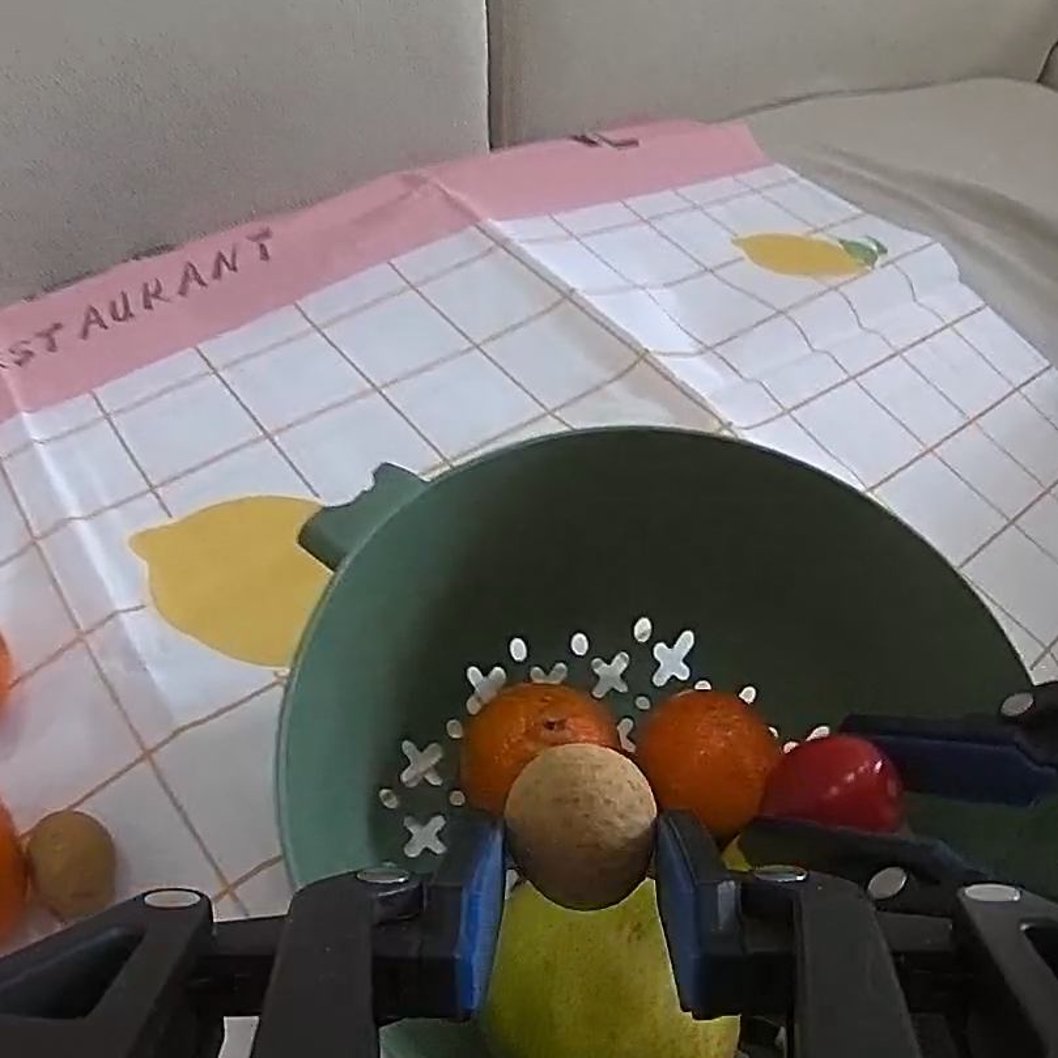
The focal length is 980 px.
Setting something down next to the tan round fruit located at (x=583, y=825) but not between the kiwi and the tan round fruit located at (x=583, y=825), which side of the tan round fruit located at (x=583, y=825) should it go, right or left? Answer: right
Turning the picture a quarter turn clockwise, is the kiwi then below or above the green colander? Answer: above
If this image were projected onto a see-through screen, is the green colander on the left or right for viewers behind the screen? Answer: left
Considering only the green colander and the tan round fruit located at (x=583, y=825), is the tan round fruit located at (x=583, y=825) in the background or the foreground? Answer: the foreground
Using top-left origin pixel coordinates, which of the green colander or the tan round fruit located at (x=583, y=825) has the minimum vertical coordinate? Answer: the green colander
